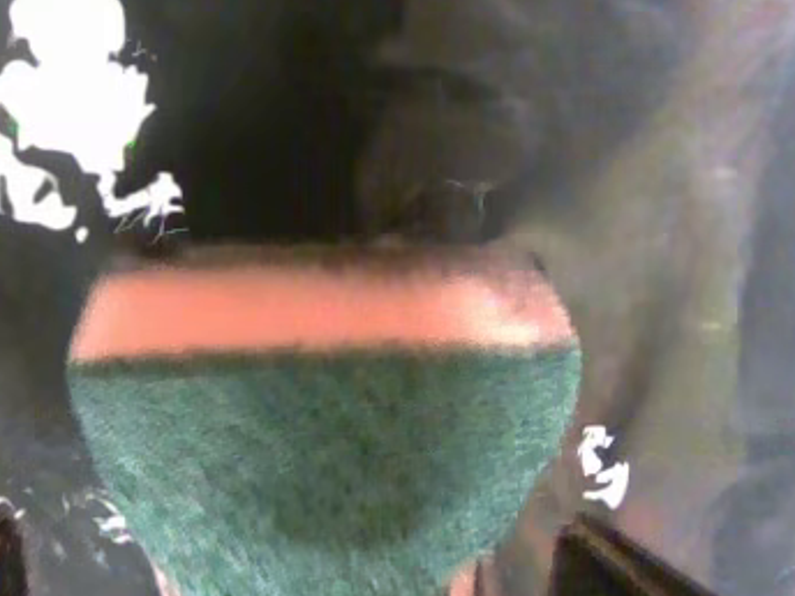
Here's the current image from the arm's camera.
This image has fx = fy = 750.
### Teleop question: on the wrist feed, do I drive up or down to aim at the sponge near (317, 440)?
To line up on the sponge near (317, 440), the camera view shows the gripper should go up.

